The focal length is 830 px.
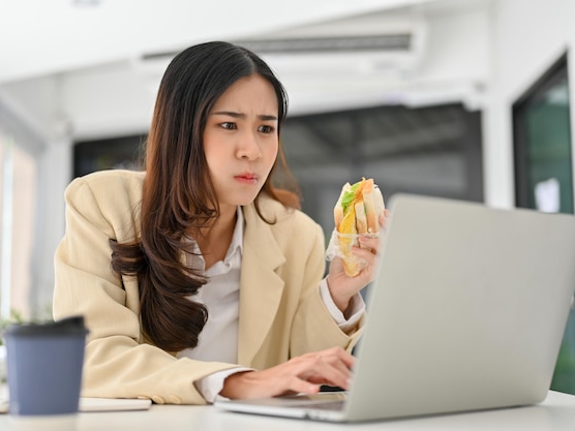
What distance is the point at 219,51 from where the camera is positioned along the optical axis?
1.63m

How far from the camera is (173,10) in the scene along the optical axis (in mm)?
4265

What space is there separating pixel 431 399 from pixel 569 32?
302 cm

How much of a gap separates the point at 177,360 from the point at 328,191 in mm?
5103

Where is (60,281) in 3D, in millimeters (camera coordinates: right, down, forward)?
(-396, 116, 1450)

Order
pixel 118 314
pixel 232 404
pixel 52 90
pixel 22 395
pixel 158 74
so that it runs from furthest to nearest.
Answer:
pixel 52 90, pixel 158 74, pixel 118 314, pixel 232 404, pixel 22 395

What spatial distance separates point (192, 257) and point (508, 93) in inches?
150

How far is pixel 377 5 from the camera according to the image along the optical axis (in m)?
4.03

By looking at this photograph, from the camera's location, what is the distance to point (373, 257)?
1410 mm

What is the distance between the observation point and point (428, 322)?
3.30 ft

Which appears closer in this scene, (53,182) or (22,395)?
(22,395)

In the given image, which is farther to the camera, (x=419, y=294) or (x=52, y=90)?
(x=52, y=90)

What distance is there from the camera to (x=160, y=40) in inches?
183

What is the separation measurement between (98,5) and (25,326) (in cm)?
355

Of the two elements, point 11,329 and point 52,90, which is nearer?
point 11,329

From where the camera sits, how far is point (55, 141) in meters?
6.69

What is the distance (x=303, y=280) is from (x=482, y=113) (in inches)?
171

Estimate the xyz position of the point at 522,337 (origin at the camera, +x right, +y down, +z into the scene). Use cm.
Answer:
(33, 17, 114)

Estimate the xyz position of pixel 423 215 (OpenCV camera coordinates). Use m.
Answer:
(0.16, 0.00, 0.94)

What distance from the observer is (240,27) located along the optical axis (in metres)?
4.44

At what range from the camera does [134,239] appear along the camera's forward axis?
1.57m

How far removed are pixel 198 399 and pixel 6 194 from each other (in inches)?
202

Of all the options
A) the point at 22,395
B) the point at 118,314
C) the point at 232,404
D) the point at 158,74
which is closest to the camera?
the point at 22,395
